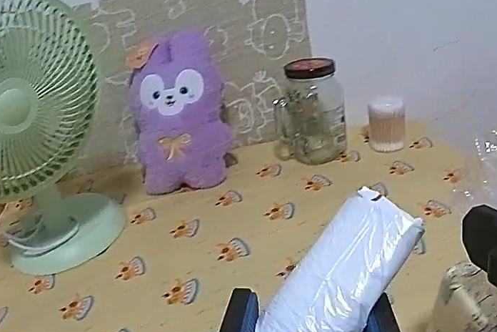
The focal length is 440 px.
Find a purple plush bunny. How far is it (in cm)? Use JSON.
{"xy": [176, 93], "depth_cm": 57.5}
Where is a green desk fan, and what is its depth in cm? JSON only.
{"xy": [5, 80], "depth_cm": 33.5}
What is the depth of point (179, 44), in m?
0.60
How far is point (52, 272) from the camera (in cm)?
45.9
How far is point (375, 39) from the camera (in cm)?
70.6
